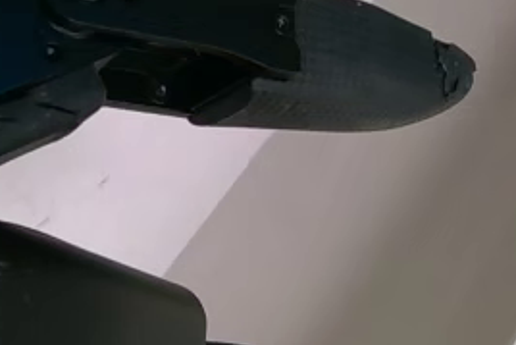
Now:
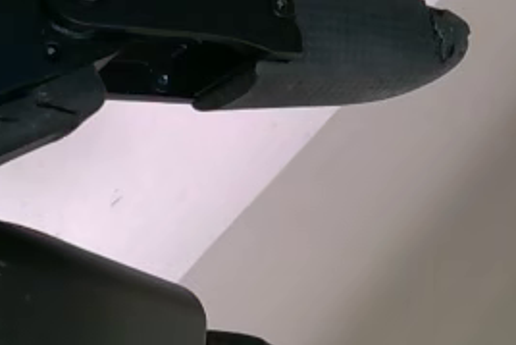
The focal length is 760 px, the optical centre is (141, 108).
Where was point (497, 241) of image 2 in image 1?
[482, 193]
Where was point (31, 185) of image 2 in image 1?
[16, 165]
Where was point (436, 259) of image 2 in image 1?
[423, 216]
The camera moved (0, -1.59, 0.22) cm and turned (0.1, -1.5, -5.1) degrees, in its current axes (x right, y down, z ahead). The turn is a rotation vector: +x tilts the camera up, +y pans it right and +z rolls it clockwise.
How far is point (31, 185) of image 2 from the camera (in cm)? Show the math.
Match in image 1: (16, 165)
Lens distortion: small
With the camera's turn undone = (16, 165) rotated by (-0.1, 1.5, 5.1) degrees = (32, 156)
Disparity in y = 156 − 185 = -29 px
Pixels from centre = 156 − 108 = 48 px
Depth = (focal length × move down − pixels from centre × move ahead) ÷ disparity = (760 × (-1.59) − 48 × 0.22) ÷ (-29) = (-1208.4 − 10.56) ÷ (-29) = -1218.96 ÷ (-29) = 42.0 cm
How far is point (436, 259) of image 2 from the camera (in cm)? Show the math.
Match in image 1: (423, 216)
Lens distortion: small
With the camera's turn undone = (423, 216) rotated by (-0.1, 1.5, 5.1) degrees = (435, 244)
Disparity in y = 244 − 259 = -15 px
Pixels from centre = 244 − 108 = 136 px
Depth = (focal length × move down − pixels from centre × move ahead) ÷ disparity = (760 × (-1.59) − 136 × 0.22) ÷ (-15) = (-1208.4 − 29.92) ÷ (-15) = -1238.32 ÷ (-15) = 82.6 cm
